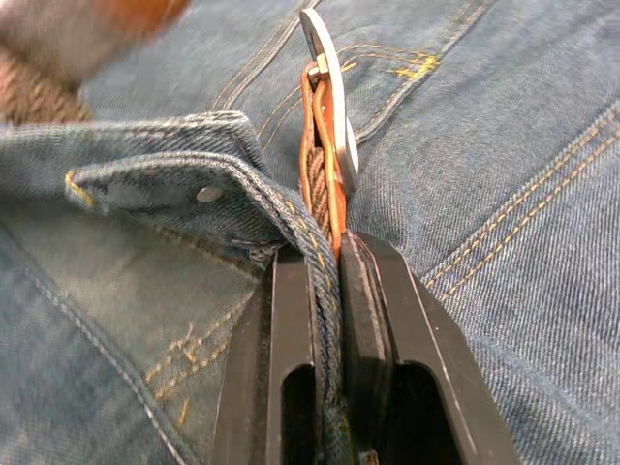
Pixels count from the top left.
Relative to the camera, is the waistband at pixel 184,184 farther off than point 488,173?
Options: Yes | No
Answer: No
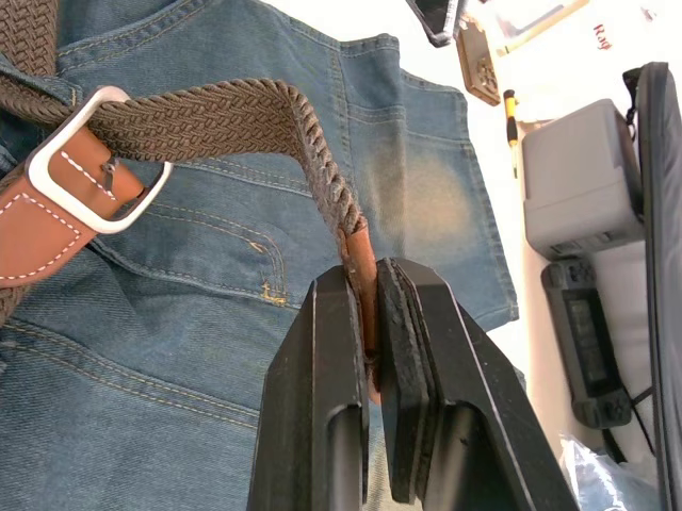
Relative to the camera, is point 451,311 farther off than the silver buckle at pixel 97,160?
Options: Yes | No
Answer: No
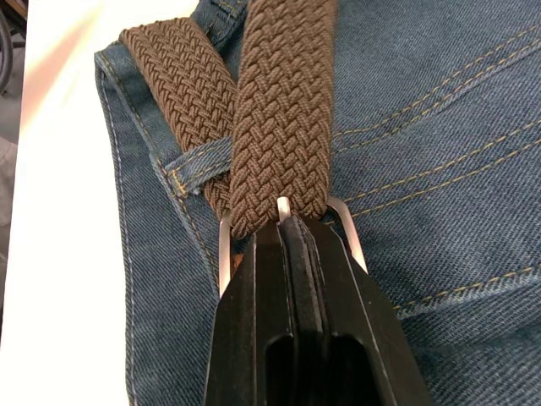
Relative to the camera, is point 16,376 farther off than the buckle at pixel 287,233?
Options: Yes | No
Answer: Yes
